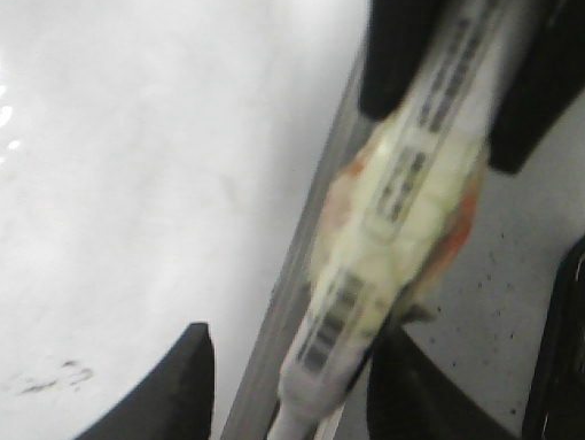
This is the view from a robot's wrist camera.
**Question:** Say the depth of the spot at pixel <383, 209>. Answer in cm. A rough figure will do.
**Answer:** 9 centimetres

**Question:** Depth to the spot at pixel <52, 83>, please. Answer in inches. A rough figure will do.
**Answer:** 8 inches

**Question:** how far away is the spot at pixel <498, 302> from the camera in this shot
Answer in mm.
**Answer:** 1035 millimetres

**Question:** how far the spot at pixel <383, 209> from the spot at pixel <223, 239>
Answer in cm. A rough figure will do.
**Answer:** 16 centimetres

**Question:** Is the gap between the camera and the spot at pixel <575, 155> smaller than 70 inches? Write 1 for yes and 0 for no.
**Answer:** 1

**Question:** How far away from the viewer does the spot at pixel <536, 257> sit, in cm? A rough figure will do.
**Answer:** 104 centimetres

